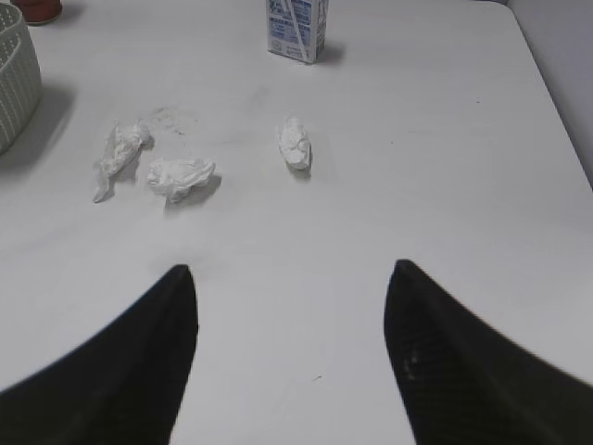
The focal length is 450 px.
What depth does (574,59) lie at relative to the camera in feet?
1.738

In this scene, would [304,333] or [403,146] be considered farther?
[403,146]

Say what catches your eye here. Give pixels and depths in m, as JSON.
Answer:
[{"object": "wads", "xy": [295, 146], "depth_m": 0.456}]

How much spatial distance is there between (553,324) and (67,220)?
41.4 cm

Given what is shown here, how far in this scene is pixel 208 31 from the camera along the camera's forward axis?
1.997 feet

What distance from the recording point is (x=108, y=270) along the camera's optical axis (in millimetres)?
380

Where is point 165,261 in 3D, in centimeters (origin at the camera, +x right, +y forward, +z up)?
(-11.2, 38.3, -4.7)

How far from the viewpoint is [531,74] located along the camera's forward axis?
54.9 centimetres

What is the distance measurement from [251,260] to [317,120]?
0.620 feet

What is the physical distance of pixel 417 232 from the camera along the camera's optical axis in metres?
0.401

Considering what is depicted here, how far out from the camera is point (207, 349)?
335 mm

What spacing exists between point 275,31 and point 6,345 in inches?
16.81

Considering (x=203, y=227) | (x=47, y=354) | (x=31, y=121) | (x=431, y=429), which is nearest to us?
(x=431, y=429)

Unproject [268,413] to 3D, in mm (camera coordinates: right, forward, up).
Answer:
(-20, 307, -139)

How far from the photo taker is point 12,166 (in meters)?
0.454

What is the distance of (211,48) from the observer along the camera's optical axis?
0.584m

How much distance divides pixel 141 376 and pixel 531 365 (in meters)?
0.065

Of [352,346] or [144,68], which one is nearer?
[352,346]
